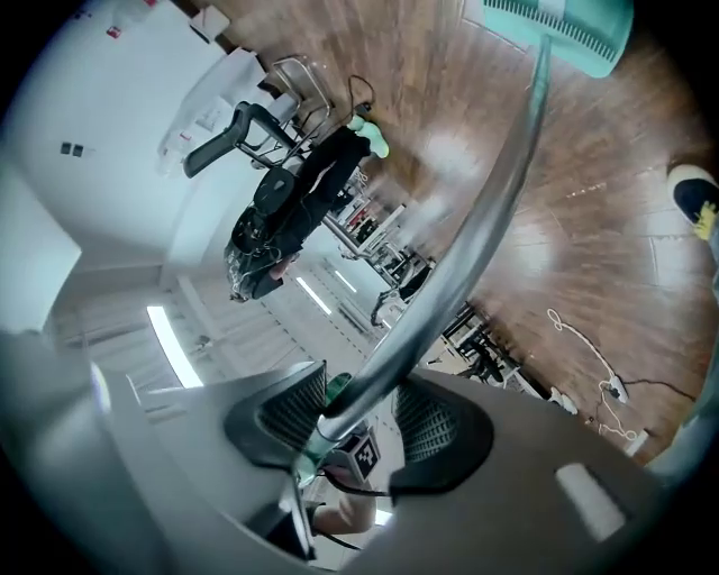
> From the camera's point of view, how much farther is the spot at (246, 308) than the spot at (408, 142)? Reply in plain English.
It's 2.19 m farther away.
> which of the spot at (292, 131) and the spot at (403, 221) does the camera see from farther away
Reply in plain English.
the spot at (403, 221)
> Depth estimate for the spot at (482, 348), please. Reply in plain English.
Somewhere near 2.57 m.
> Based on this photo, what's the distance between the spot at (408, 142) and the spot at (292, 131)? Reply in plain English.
Close to 1.59 m.
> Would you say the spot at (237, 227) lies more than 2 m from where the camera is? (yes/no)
no
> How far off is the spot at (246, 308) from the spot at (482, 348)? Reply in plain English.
Close to 4.51 m.
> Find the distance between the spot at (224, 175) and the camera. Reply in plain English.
Approximately 1.40 m.
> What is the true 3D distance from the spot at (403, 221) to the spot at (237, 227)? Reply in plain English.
Around 2.00 m, point to point.
